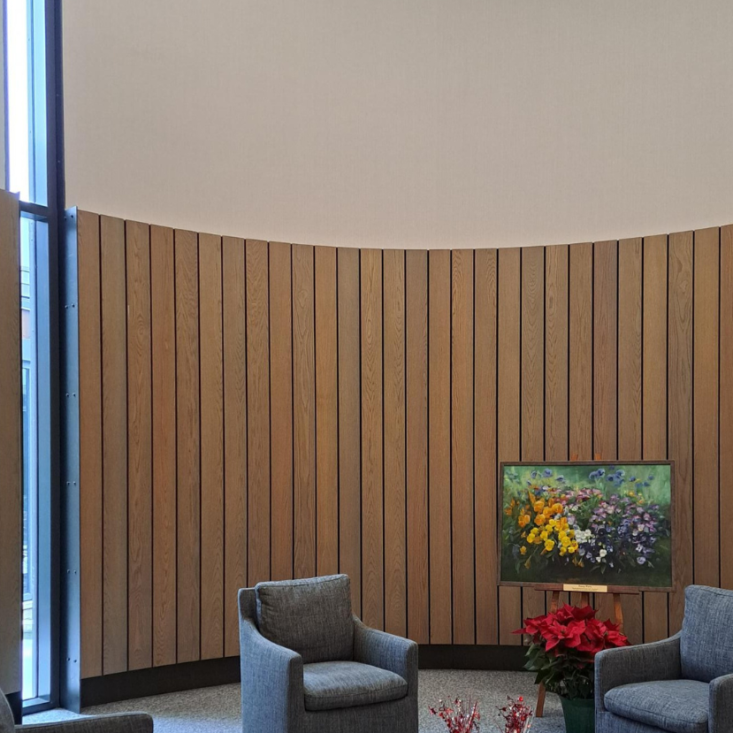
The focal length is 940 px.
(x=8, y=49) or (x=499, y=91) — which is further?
(x=499, y=91)

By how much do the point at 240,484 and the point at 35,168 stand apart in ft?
7.25

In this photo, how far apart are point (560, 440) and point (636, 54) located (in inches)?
102

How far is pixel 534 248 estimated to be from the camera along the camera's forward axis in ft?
19.9

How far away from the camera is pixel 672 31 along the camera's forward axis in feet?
20.0

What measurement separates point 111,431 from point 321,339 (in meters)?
1.45

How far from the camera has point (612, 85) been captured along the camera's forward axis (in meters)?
6.22

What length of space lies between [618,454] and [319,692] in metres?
2.86

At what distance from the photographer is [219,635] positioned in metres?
5.69

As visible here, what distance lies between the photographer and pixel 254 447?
19.2 ft

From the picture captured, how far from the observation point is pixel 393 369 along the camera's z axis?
6153 mm

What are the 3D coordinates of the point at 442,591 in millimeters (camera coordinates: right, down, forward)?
(492, 1458, 6115)

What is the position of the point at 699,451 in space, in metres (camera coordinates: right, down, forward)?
(2.00, 0.51, 5.65)

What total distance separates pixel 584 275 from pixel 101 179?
303 centimetres

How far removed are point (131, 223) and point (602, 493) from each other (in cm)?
313

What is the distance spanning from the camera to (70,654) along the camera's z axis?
5258mm

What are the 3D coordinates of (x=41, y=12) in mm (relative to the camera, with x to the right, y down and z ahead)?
(-1866, -2029, 5384)

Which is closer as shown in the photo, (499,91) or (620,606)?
(620,606)

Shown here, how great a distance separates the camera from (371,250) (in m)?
6.15

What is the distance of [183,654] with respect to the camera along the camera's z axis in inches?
219
